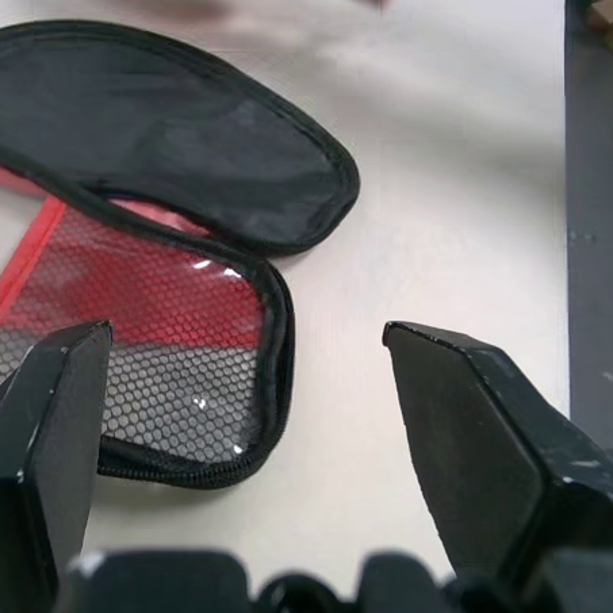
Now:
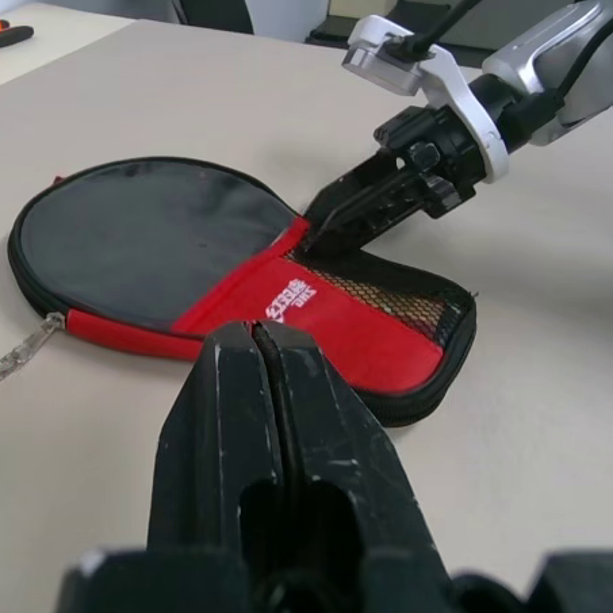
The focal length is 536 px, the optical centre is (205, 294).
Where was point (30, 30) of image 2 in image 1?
out of view
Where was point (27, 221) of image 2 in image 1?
out of view
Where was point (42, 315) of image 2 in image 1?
out of view
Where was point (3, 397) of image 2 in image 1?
out of view
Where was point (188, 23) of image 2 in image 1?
out of view
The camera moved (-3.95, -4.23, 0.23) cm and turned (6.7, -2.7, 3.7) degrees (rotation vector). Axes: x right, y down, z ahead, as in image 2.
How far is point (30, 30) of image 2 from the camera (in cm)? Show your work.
In image 1: out of view, so can't triangulate
Depth ≈ 69.4 cm
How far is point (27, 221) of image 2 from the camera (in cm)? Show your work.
In image 1: out of view, so can't triangulate
Depth ≈ 33.1 cm
